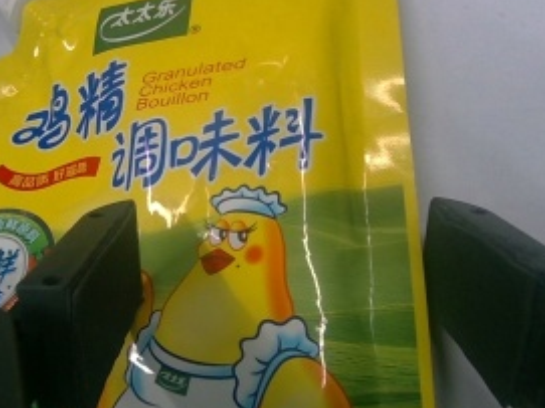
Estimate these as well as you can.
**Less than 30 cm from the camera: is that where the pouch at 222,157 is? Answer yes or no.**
yes

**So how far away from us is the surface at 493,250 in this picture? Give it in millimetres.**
about 71 mm

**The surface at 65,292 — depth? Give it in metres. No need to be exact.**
about 0.06 m

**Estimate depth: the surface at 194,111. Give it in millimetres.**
about 117 mm

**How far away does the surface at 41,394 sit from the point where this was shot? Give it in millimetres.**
about 64 mm

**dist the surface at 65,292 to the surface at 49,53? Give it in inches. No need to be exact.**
about 5 in

